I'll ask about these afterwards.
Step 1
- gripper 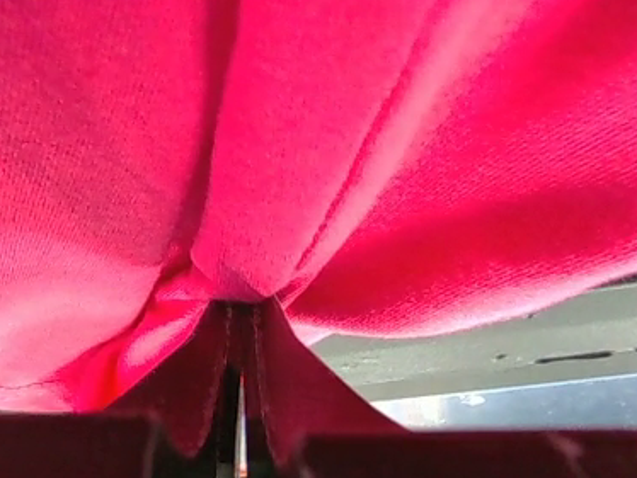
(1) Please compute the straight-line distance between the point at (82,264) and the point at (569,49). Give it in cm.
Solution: 9 centimetres
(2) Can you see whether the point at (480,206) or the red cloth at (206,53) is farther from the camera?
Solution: the point at (480,206)
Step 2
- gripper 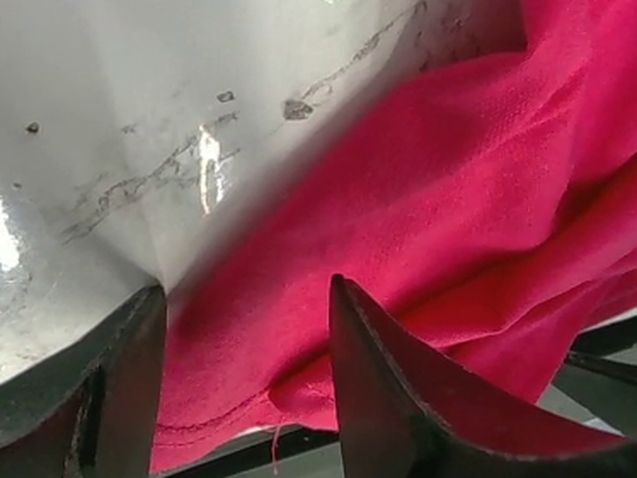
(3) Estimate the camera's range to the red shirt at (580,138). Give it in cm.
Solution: 15 centimetres
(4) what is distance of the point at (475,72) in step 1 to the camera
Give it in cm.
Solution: 10 centimetres
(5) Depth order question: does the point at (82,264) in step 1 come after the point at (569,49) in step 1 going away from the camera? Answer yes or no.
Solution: yes
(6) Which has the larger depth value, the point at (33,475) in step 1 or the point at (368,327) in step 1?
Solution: the point at (368,327) in step 1
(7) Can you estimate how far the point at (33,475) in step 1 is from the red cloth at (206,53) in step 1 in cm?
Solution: 7 centimetres
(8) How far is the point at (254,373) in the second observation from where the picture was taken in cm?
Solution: 17 centimetres
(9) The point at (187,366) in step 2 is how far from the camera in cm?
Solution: 16 centimetres
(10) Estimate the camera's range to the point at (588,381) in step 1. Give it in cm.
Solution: 28 centimetres
